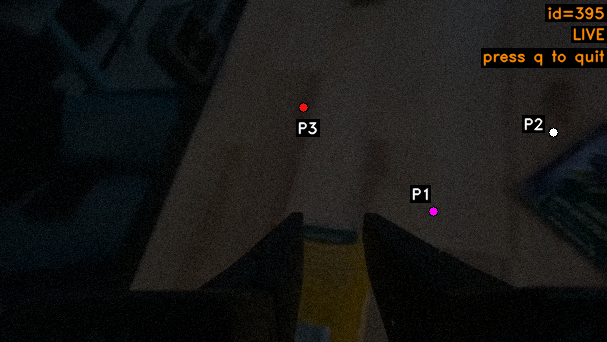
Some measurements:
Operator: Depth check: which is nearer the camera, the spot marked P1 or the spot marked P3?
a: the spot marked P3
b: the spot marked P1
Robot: b
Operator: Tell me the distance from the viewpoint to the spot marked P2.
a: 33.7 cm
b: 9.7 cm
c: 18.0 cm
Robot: c
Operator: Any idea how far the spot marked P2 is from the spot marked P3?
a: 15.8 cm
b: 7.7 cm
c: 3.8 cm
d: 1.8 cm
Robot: a
